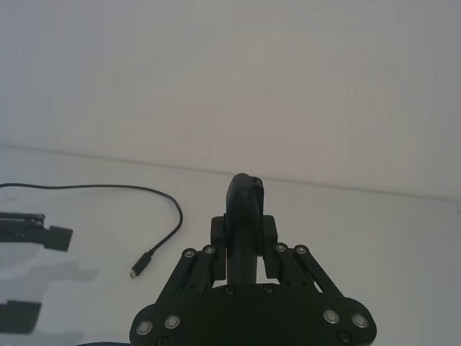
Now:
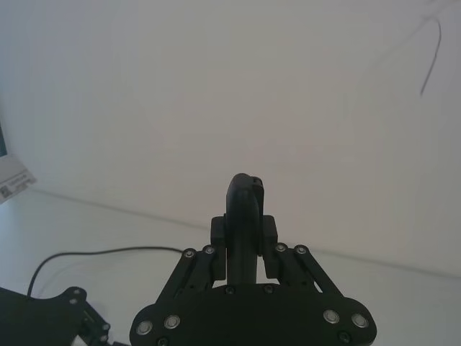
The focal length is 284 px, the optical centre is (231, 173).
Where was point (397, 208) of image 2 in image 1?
[377, 130]
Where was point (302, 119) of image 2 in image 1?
[279, 32]
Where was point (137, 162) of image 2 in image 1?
[94, 96]
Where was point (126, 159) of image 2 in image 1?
[80, 94]
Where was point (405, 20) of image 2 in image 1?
out of view
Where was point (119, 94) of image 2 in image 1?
[61, 11]
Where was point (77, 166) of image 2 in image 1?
[23, 106]
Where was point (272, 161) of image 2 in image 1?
[246, 84]
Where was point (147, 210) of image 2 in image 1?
[111, 151]
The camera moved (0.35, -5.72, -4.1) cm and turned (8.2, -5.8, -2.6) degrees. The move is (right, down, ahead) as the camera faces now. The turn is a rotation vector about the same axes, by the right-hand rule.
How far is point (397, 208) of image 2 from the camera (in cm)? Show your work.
In image 1: (377, 130)
Lens distortion: small
Corrected for the turn = (377, 130) rotated by (-8.2, 5.8, 2.6) degrees = (415, 177)
Disparity in y = 177 - 208 = -31 px
Pixels from centre = 177 - 173 = 4 px
Depth = (focal length × move down - pixels from centre × move ahead) / disparity = (284 × (-5.72) - 4 × (-4.1)) / (-31) = (-1624.48 - (-16.4)) / (-31) = -1608.08 / (-31) = 51.9 cm
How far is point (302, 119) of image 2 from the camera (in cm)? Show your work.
In image 1: (279, 32)
Lens distortion: small
Corrected for the turn = (279, 32) rotated by (-8.2, 5.8, 2.6) degrees = (311, 80)
Disparity in y = 80 - 119 = -39 px
Pixels from centre = 80 - 173 = -93 px
Depth = (focal length × move down - pixels from centre × move ahead) / disparity = (284 × (-5.72) - (-93) × (-4.1)) / (-39) = (-1624.48 - 381.3) / (-39) = -2005.78 / (-39) = 51.4 cm
